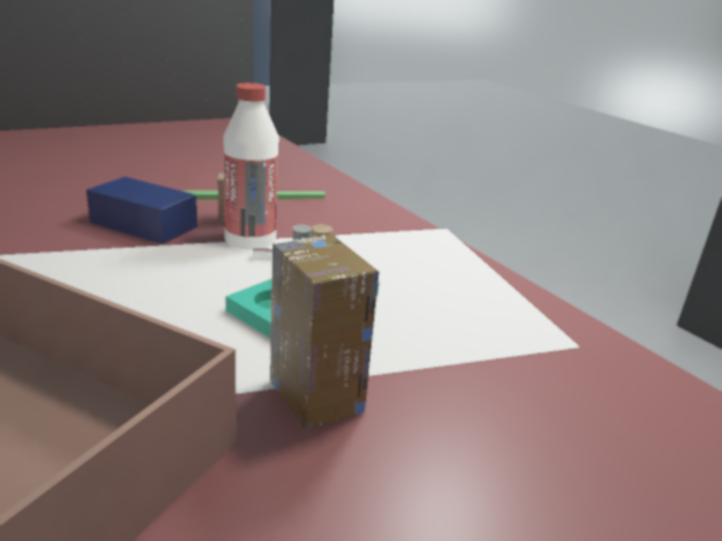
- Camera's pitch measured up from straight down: 64°
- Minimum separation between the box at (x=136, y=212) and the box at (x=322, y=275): 28.1 centimetres
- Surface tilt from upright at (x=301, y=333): 0°
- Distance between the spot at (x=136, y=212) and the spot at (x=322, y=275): 38.0 centimetres
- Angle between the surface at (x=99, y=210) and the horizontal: 90°
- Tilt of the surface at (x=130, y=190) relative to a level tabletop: 0°
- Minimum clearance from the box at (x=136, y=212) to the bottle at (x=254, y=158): 4.2 centimetres
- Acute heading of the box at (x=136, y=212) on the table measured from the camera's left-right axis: 25°
